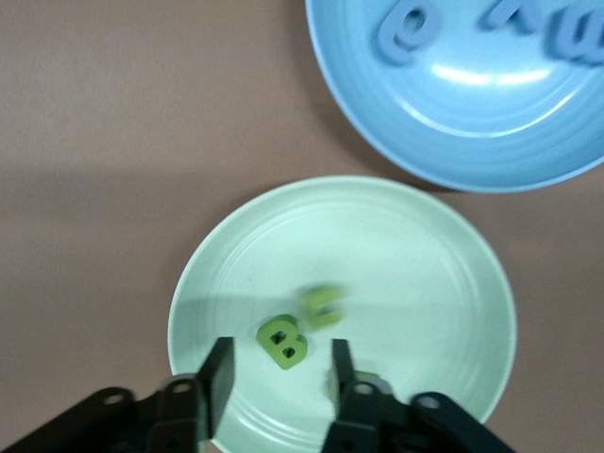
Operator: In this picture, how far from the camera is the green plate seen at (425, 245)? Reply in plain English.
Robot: Roughly 21.2 cm from the viewpoint.
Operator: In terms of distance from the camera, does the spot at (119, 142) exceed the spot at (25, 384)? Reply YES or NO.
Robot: NO
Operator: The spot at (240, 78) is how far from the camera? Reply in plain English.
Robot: It's 20.4 cm away.
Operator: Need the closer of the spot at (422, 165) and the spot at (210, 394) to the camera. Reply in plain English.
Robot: Pretty sure it's the spot at (210, 394).
